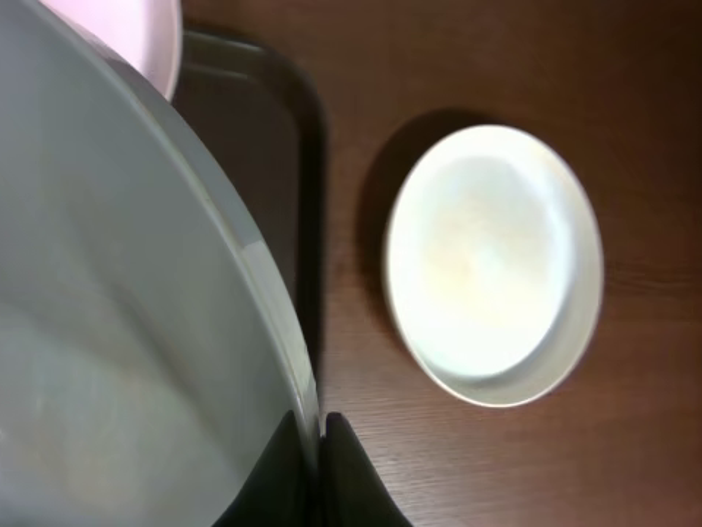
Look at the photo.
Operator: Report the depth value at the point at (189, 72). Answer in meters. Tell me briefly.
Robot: 0.253 meters.
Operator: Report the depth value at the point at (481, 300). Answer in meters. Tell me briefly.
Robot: 0.337 meters.
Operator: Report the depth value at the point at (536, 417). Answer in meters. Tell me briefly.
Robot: 0.361 meters.
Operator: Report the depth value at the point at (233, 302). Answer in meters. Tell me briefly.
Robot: 0.095 meters.
